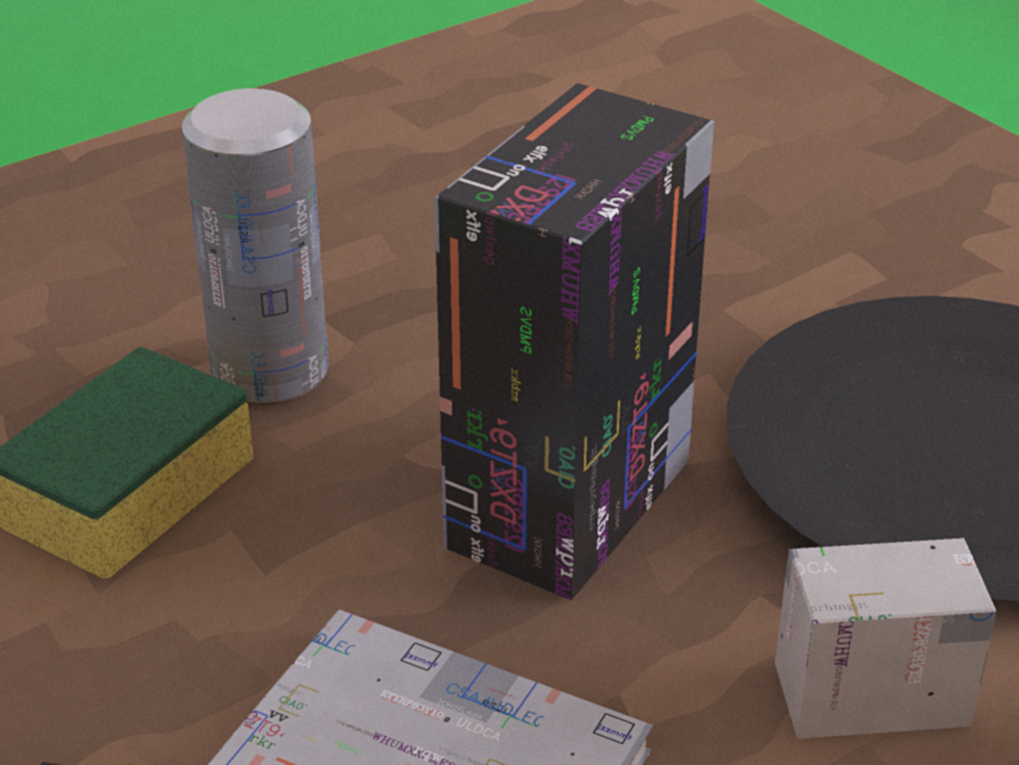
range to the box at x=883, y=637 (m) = 0.63
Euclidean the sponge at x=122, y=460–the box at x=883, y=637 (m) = 0.30
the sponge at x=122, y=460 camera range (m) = 0.73
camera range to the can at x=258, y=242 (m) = 0.77
